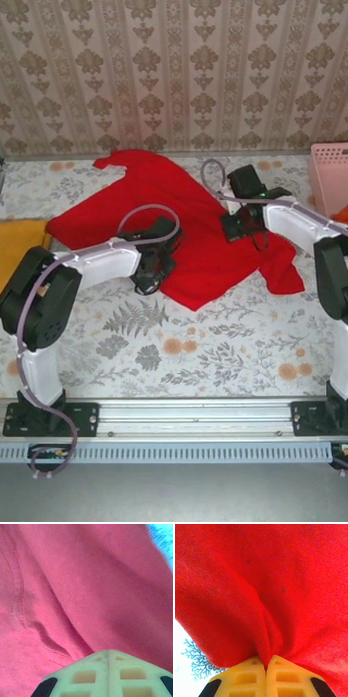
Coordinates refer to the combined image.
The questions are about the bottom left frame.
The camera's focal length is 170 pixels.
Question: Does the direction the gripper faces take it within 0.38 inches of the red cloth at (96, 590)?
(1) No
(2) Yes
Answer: 1

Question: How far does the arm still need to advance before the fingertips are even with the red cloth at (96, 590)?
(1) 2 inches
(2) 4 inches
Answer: 1

